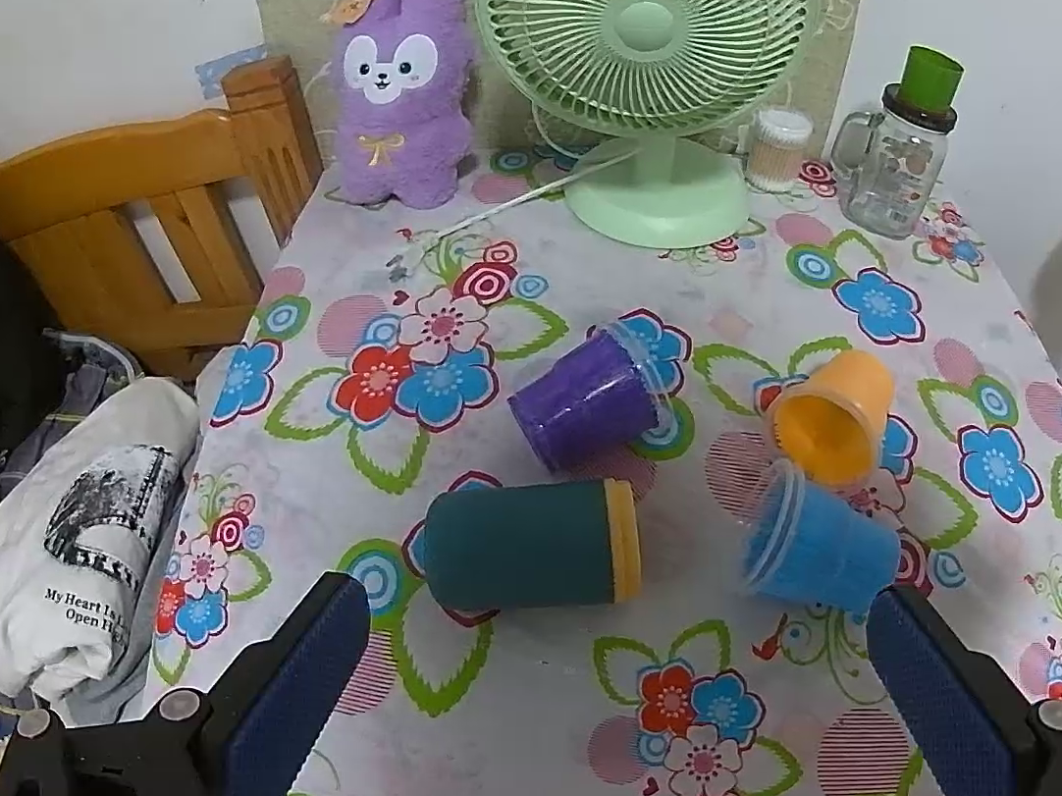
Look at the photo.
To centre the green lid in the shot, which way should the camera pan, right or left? right
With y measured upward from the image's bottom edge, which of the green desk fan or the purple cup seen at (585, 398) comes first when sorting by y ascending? the purple cup
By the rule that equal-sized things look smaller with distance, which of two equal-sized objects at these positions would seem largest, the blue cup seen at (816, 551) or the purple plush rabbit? the blue cup
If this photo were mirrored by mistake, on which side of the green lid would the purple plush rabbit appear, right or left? right
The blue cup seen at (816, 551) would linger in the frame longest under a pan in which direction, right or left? right
